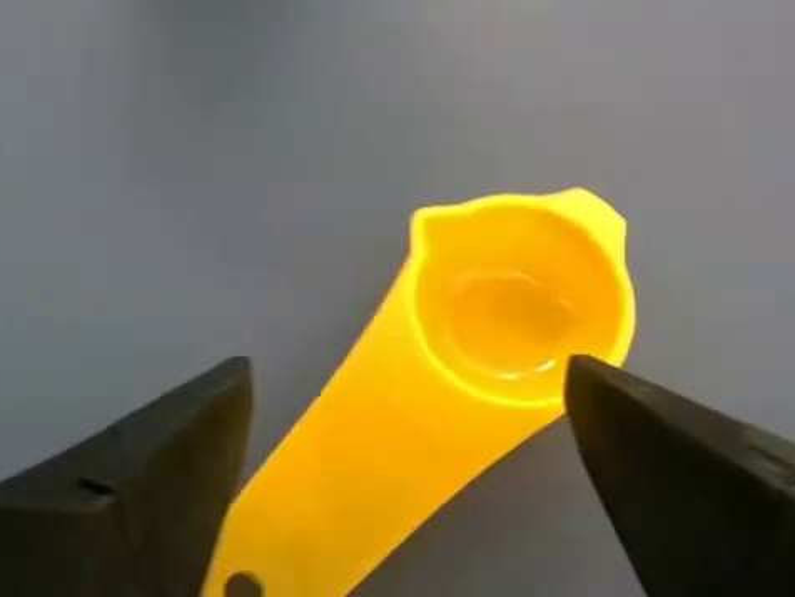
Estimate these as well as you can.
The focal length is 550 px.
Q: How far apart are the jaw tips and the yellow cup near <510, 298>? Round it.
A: Around 4 cm to the yellow cup near <510, 298>.
